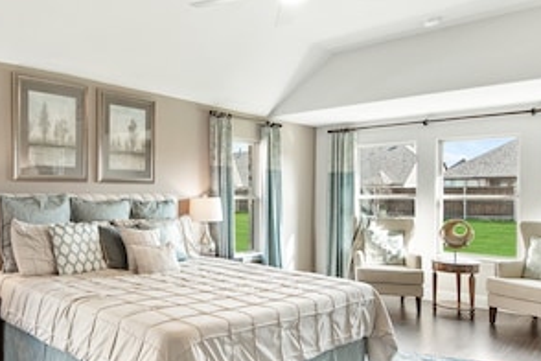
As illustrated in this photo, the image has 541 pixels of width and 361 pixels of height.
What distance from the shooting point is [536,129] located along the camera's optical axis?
19.8ft

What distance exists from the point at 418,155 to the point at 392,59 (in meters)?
1.77

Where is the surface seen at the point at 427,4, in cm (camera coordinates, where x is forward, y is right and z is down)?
(443, 129, -152)

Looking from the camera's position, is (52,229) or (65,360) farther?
(52,229)

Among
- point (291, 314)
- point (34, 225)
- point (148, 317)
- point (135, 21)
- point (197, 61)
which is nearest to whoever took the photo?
point (148, 317)

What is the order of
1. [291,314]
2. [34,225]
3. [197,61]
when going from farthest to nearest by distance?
[197,61] → [34,225] → [291,314]

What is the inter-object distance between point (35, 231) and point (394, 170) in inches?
202

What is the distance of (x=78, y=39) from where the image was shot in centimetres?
362

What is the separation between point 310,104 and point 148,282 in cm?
354

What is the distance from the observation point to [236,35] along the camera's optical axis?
4531 mm

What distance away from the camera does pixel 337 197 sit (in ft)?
23.0

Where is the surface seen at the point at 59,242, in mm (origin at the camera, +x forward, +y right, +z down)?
(3145, -1532, 447)

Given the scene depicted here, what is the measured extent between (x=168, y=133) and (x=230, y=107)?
107 centimetres

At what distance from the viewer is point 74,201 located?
369 centimetres

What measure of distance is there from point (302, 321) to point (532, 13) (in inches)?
142

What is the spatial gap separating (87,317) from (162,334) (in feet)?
1.83

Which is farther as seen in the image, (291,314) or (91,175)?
(91,175)

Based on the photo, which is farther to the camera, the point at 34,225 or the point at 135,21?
the point at 135,21

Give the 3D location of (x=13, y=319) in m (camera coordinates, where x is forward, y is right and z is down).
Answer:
(2.73, -1.65, 0.89)

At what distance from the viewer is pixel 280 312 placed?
2541mm

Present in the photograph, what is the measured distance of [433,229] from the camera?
261 inches

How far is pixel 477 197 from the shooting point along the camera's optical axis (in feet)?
21.1

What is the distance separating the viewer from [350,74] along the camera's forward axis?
565 cm
